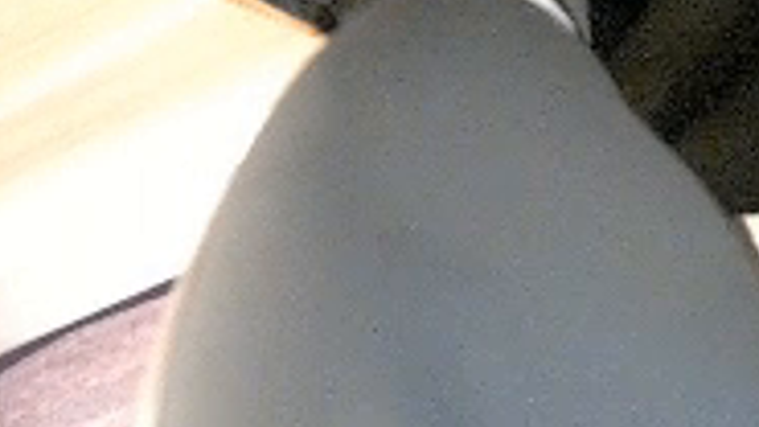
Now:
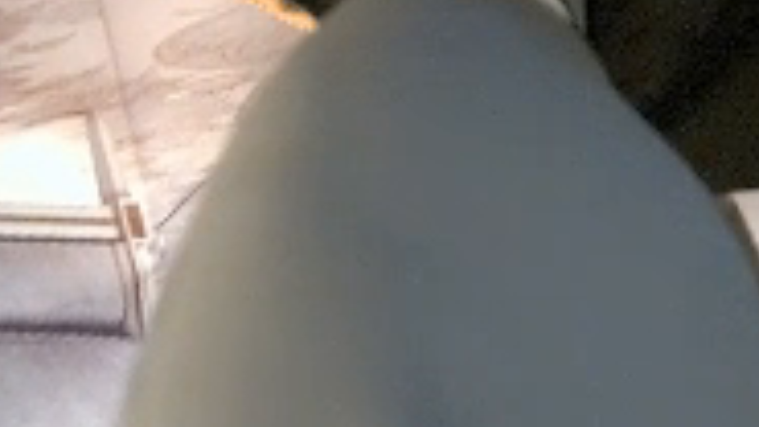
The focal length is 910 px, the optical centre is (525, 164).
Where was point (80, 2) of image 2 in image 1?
out of view
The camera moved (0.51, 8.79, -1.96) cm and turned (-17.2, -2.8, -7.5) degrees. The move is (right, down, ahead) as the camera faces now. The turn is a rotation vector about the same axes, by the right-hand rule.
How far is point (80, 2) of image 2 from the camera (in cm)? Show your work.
Same point in image 1: out of view, so can't triangulate
Depth by eye ≈ 51.8 cm
